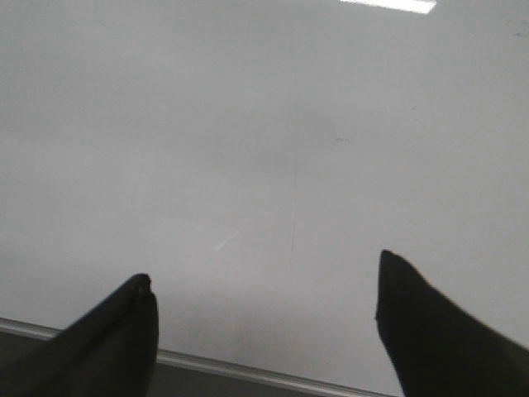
Query: How far should the hand move laterally to line up with the whiteboard at x=235, y=150?
Result: left: 24mm
Query: How far does the hand have to reach forward to get level with the whiteboard at x=235, y=150?
Result: 201mm
